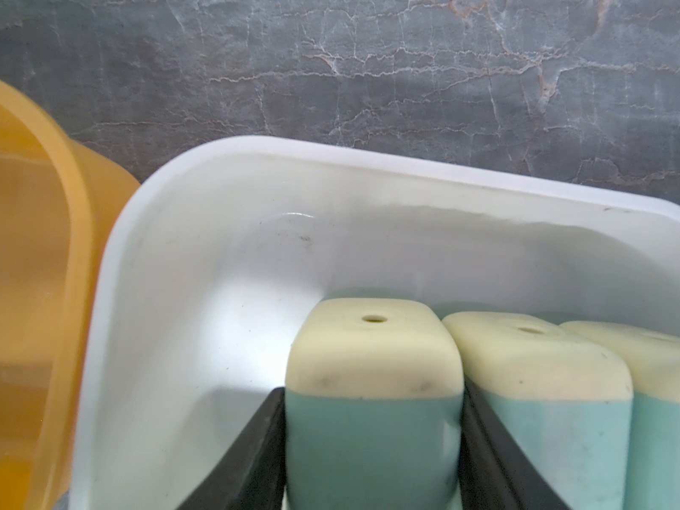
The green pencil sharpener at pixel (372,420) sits 2.0 cm from the gripper's fingertips.
